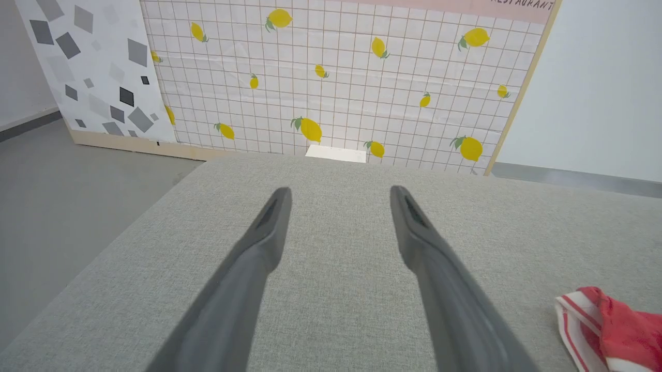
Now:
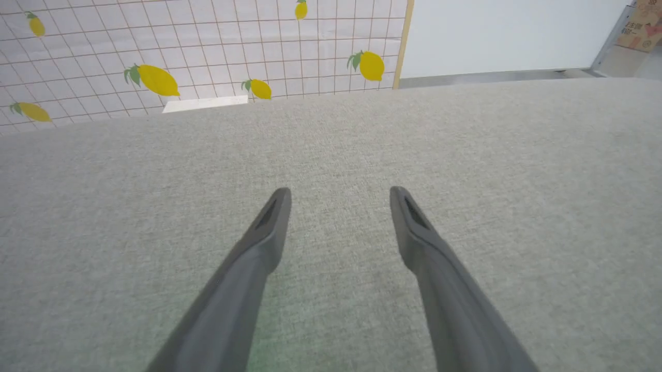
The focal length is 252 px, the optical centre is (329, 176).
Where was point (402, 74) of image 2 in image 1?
[497, 159]
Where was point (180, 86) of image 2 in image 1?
[323, 136]
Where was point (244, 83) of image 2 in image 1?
[366, 143]
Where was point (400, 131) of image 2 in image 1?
[499, 203]
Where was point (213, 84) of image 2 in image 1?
[345, 139]
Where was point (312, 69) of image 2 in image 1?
[420, 142]
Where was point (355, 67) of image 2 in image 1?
[456, 147]
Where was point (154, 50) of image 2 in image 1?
[316, 111]
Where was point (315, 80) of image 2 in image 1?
[421, 151]
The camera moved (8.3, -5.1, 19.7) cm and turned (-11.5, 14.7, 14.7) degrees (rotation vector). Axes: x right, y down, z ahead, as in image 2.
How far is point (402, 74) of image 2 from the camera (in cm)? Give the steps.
Same point in image 1: (497, 159)
Lens distortion: small
With the camera's turn undone = (497, 159) rotated by (11.5, -14.7, -14.7) degrees = (407, 81)
Disparity in y = 81 - 74 = 7 px, too small to triangulate
Estimated depth ≈ 100.5 cm
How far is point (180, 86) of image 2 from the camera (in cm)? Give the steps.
Same point in image 1: (323, 136)
Lens distortion: small
With the camera's turn undone = (323, 136) rotated by (11.5, -14.7, -14.7) degrees = (237, 91)
Disparity in x = 237 - 180 = 57 px
Pixels from centre = 237 - 329 = -92 px
Depth = (focal length * move right - pixels from centre * move ahead) / disparity = (252 * 8.3 - (-92) * 19.7) / 57 = (2091.6 - (-1812.4)) / 57 = 3904 / 57 = 68.5 cm
